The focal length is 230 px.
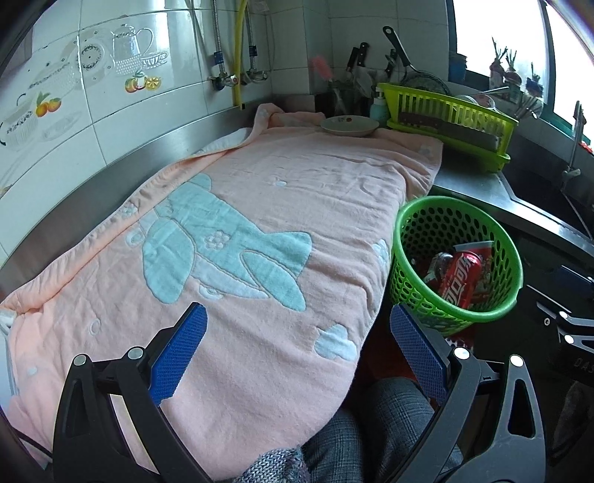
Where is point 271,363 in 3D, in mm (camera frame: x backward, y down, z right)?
(-178, 107, -24)

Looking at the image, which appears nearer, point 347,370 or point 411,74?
point 347,370

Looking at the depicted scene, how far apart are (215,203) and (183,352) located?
336 millimetres

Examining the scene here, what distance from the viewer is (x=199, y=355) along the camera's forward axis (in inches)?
7.20

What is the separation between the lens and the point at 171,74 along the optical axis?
394 millimetres

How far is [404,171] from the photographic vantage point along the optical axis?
1.372 ft

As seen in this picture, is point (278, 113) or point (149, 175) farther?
point (278, 113)

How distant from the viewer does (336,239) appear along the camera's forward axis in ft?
0.959

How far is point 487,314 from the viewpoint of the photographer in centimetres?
21.9

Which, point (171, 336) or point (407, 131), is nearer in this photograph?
point (171, 336)

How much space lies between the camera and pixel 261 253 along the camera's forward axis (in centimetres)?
28.5

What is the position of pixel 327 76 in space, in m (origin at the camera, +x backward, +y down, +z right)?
(-0.644, -0.565, 0.101)

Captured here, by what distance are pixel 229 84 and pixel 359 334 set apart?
652mm

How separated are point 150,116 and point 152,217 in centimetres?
26.6

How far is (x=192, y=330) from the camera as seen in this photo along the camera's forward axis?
0.094m

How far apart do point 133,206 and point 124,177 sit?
80 millimetres

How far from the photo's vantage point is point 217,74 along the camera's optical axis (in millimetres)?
515

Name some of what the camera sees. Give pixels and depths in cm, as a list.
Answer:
- pink towel [241, 230]: 31.9 cm
- lime dish rack [446, 119]: 45.6 cm
- basket [408, 230]: 41.3 cm
- plate [349, 125]: 66.2 cm
- can [459, 275]: 29.3 cm
